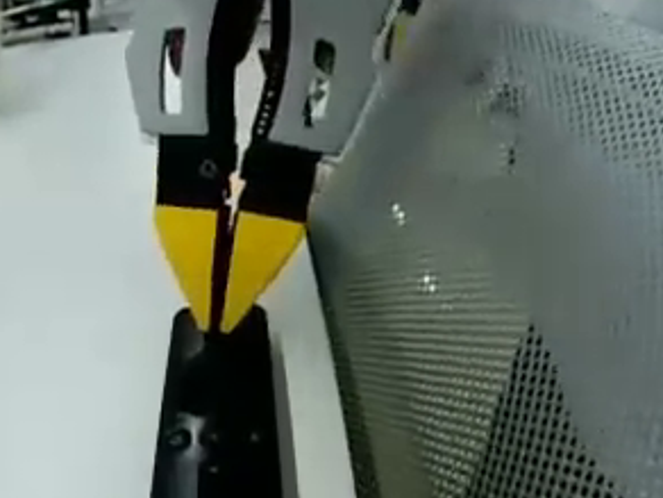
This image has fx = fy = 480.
1. Find how much deeper the spot at pixel (44, 303) is than the spot at pixel (591, 278) in this image.
59 millimeters behind.
2. Give the depth of the spot at pixel (536, 32) relative to the camera.
Roughly 176 millimeters from the viewpoint.
3. What's the depth to the spot at pixel (237, 260)?
The spot at pixel (237, 260) sits about 153 millimeters away.
4. What's the distance from my viewpoint to the spot at pixel (119, 487)?
The camera is 126 millimeters from the spot at pixel (119, 487).
